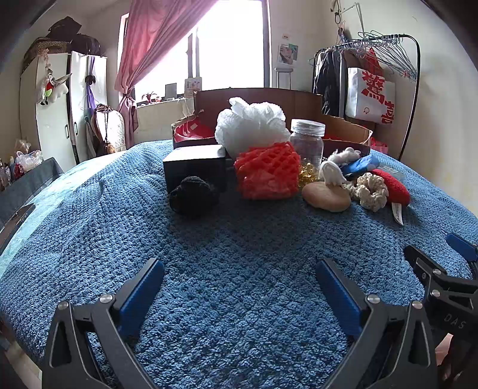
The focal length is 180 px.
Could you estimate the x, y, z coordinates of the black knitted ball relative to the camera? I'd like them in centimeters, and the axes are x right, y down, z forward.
-3.8, -1.0, 14.6
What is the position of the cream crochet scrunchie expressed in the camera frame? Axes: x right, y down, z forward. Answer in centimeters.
14.4, -1.7, 16.1
